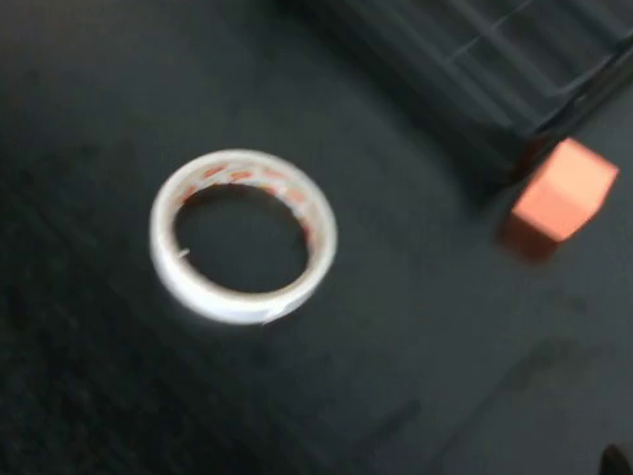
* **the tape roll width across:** 95 mm
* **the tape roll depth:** 428 mm
